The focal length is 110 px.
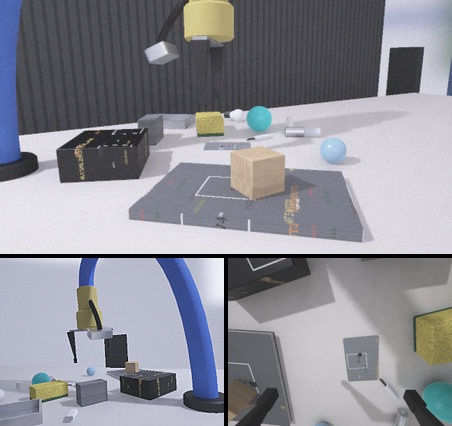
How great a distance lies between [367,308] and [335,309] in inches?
1.73

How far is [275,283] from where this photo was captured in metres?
0.130

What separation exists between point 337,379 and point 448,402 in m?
0.161

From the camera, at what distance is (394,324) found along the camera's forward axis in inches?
6.13

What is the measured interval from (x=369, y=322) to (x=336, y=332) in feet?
0.165

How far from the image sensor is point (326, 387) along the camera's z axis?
21.3 cm

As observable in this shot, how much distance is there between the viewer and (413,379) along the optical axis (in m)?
0.192

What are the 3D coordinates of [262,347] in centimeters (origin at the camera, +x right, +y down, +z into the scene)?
(-12.1, 0.8, 17.1)

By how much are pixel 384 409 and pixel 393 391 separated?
6.0 cm

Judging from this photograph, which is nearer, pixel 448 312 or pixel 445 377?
pixel 448 312

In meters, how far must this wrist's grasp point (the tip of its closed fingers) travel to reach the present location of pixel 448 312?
0.149

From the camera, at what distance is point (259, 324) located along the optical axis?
0.553 feet

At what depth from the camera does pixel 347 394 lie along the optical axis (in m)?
0.216

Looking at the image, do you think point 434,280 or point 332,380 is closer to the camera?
point 434,280

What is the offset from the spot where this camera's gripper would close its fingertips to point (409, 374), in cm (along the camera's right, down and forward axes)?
(11.8, 1.1, 9.3)

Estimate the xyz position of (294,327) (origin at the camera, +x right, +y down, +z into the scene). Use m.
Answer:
(-0.069, -0.023, 0.167)

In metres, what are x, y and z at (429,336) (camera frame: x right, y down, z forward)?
(0.101, -0.007, 0.124)

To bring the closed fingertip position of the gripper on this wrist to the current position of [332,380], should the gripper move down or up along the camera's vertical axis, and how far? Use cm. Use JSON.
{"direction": "down", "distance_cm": 2.8}

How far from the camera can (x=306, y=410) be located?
0.245 metres

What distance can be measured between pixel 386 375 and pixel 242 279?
8.87 inches

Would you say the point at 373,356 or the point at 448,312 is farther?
the point at 373,356

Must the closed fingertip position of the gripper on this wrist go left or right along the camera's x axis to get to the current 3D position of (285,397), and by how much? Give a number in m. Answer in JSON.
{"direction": "left", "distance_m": 0.112}

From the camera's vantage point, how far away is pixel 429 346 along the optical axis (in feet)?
0.419

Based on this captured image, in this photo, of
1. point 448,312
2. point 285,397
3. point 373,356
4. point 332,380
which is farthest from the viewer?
point 285,397

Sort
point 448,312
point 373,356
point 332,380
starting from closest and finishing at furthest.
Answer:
1. point 448,312
2. point 373,356
3. point 332,380

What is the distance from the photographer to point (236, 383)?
19.6cm

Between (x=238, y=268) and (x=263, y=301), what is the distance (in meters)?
0.059
